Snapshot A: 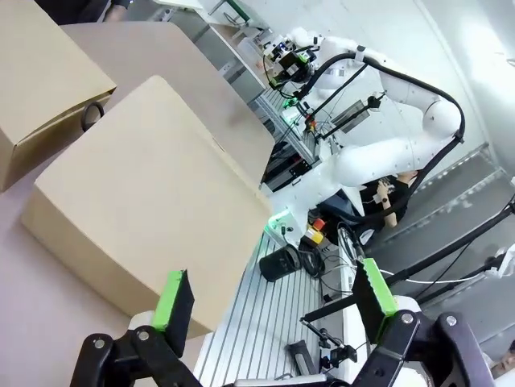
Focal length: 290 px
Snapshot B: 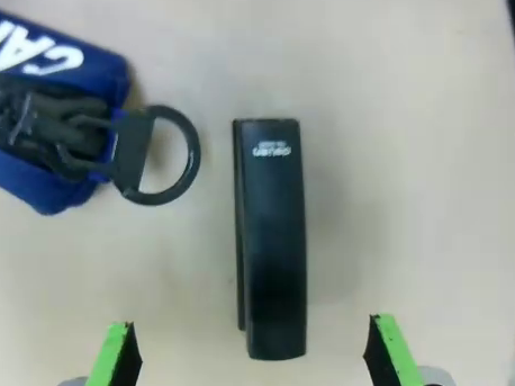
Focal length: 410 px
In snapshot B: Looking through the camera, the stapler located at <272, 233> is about 0.18 m away.
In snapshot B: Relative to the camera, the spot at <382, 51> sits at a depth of 0.22 m.
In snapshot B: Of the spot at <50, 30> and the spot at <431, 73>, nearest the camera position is the spot at <50, 30>.
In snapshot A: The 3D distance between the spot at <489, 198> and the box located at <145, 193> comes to 3.40 m.
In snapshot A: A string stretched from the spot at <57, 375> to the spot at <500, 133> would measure 3.64 m.
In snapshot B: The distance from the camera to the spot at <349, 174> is 0.23 m.
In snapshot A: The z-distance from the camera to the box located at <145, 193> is 0.31 m.
